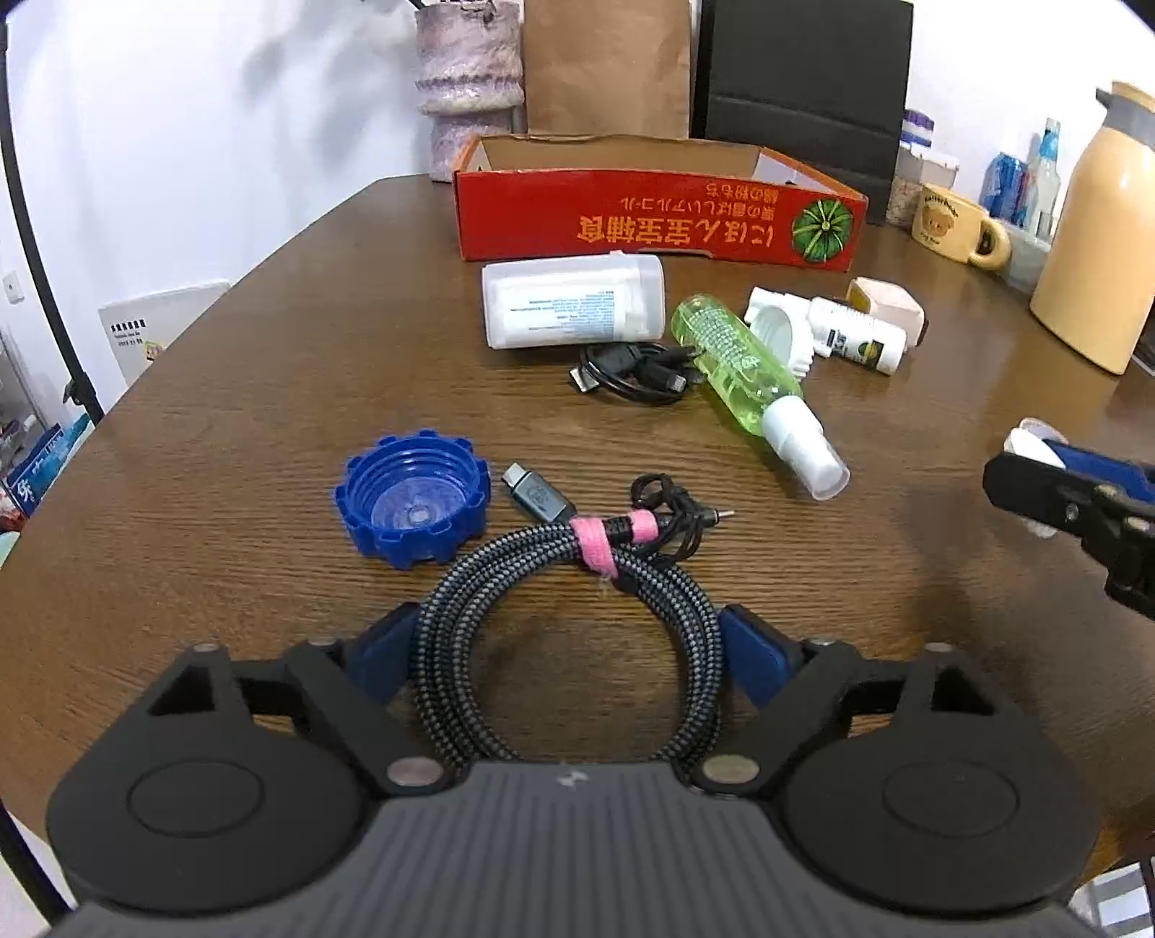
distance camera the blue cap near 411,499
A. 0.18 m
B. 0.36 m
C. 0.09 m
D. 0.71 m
A. 0.18 m
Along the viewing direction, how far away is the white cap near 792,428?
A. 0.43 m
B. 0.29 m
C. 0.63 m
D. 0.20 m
D. 0.20 m
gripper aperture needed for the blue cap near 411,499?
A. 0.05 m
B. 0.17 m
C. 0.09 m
A. 0.05 m
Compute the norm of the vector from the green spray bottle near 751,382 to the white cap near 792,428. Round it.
0.03 m
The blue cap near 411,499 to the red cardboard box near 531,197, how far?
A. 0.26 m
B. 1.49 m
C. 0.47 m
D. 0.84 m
A. 0.26 m
